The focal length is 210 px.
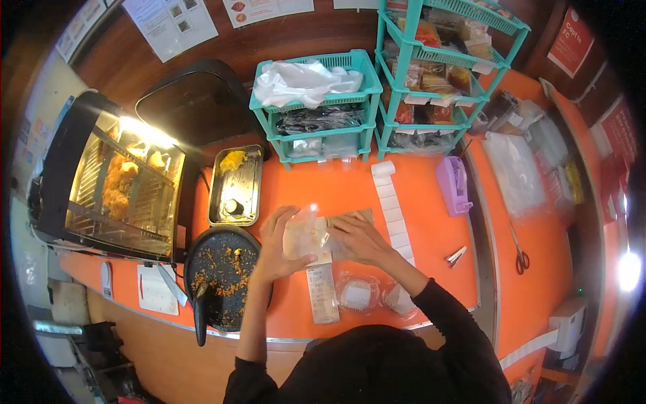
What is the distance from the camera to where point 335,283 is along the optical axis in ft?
1.934

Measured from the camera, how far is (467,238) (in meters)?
0.602

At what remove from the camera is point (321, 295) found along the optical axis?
596mm

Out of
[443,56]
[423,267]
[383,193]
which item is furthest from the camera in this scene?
[383,193]

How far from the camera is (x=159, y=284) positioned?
61.0 cm

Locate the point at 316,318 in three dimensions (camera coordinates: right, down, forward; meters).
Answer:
(-0.030, 0.332, 0.571)

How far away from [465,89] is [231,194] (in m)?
0.862

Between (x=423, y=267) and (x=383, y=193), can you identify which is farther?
(x=383, y=193)

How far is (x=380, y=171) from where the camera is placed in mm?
676

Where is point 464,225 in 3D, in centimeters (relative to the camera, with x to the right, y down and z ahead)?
(49.8, 5.9, 62.7)

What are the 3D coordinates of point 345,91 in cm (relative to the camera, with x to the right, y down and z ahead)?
(4.2, -25.9, 40.4)

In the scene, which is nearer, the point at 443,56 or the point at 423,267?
the point at 443,56

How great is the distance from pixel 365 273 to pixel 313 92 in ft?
1.609

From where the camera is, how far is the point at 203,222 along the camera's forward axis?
68.0 centimetres

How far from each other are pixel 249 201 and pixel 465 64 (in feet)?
2.564

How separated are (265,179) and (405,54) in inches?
24.77

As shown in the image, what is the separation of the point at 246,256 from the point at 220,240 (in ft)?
0.378

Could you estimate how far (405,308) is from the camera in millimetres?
505

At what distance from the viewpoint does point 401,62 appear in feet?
1.069

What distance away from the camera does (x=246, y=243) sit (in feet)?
2.034

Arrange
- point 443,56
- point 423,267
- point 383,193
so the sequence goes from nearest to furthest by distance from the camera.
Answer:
point 443,56, point 423,267, point 383,193

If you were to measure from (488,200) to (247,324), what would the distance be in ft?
2.571
